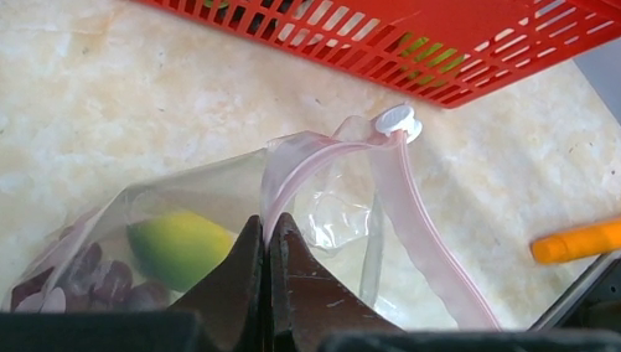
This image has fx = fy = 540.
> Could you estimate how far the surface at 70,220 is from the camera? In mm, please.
407 mm.
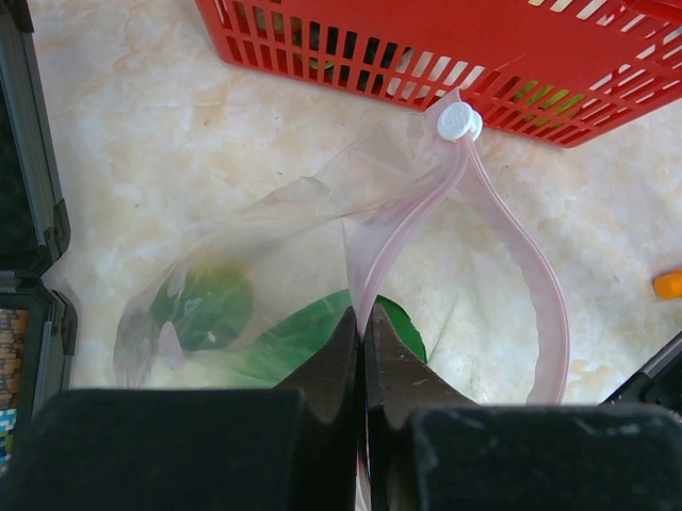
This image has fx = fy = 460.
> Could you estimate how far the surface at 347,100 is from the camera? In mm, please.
469 mm.
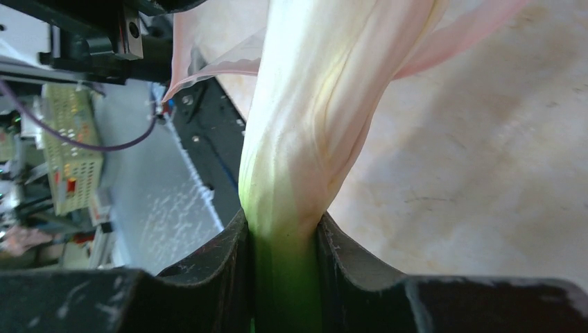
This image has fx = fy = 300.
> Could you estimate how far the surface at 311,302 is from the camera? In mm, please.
106 mm.
